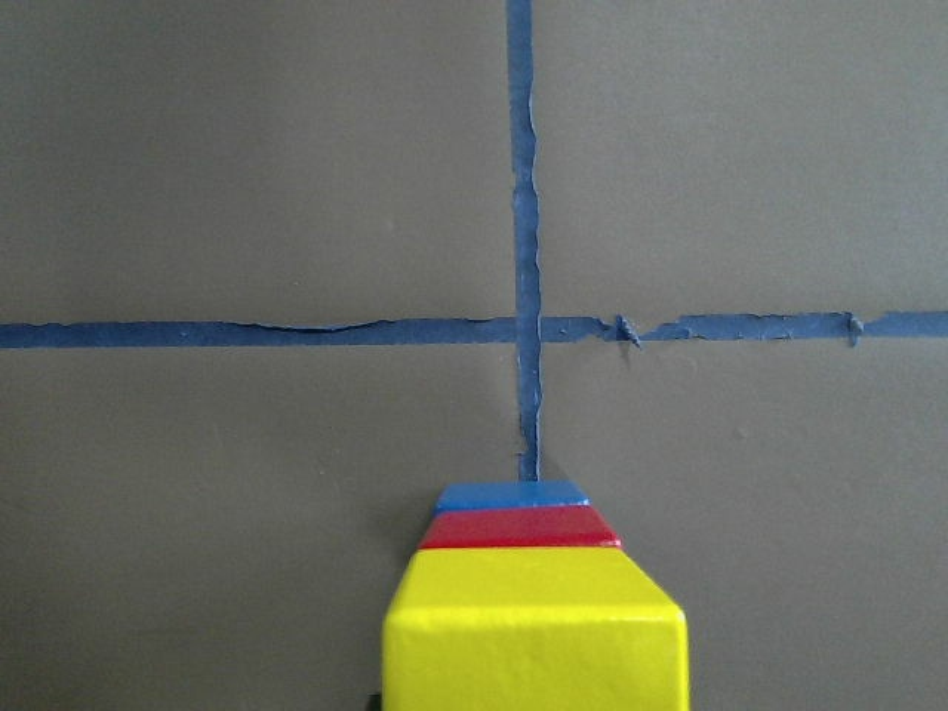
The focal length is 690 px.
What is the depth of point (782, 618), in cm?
26.0
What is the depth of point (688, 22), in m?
0.273
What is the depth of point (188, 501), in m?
0.266
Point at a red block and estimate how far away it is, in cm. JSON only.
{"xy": [544, 525], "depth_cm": 18.5}
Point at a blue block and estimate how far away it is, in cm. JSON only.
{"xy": [557, 489], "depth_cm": 24.1}
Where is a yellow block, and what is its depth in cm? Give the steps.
Pixel: (492, 628)
Edges: (384, 629), (685, 629)
Apparent size = 685 - 384 = 301 px
True size ≈ 5.3 cm
Depth = focal length · true size / apparent size = 690 · 5.3 / 301 = 12.1 cm
